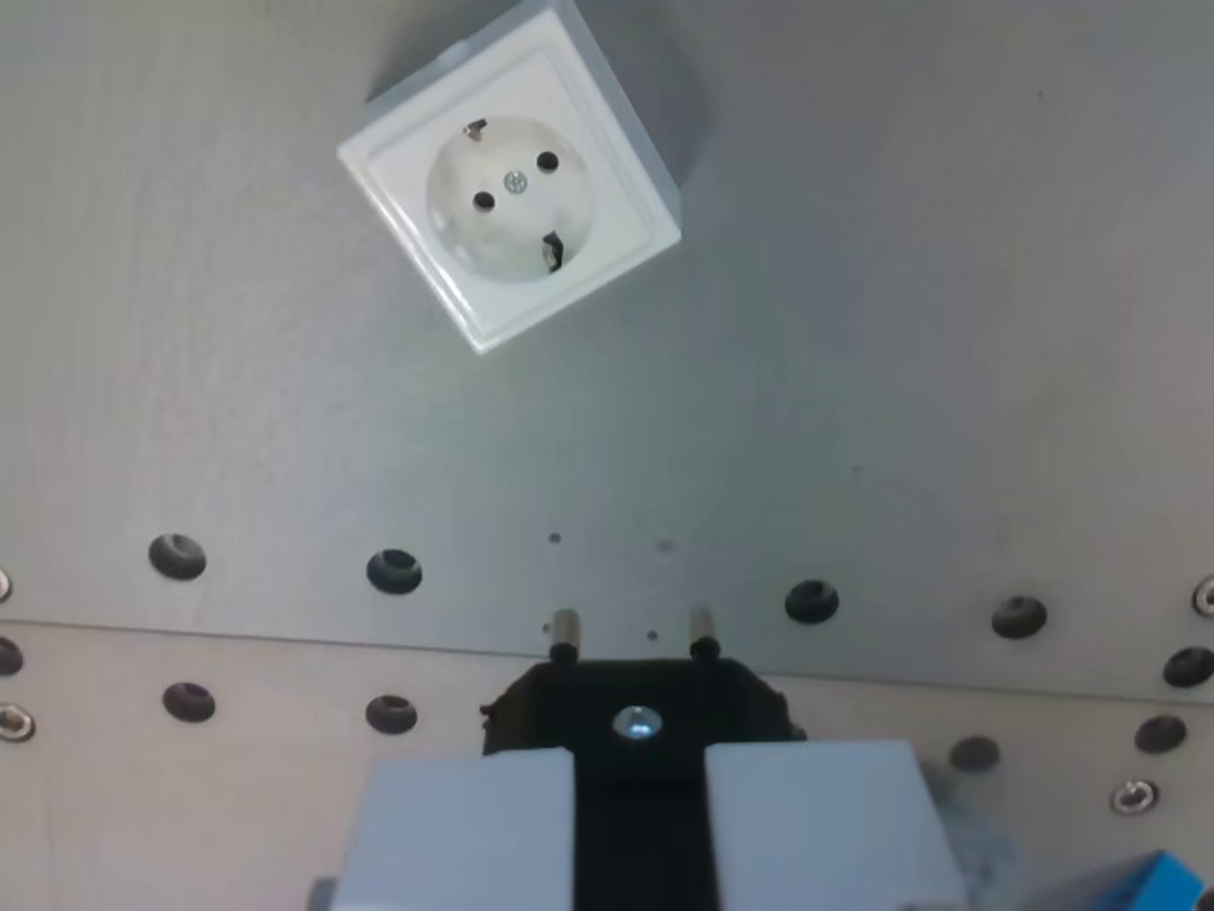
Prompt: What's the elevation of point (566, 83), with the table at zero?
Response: 5.5 centimeters

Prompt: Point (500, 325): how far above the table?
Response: 5.1 centimeters

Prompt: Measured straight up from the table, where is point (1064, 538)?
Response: 0.0 centimeters

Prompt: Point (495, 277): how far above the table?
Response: 5.1 centimeters

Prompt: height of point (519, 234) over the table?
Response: 3.8 centimeters

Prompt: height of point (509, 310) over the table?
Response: 5.2 centimeters

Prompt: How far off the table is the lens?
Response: 31.7 centimeters

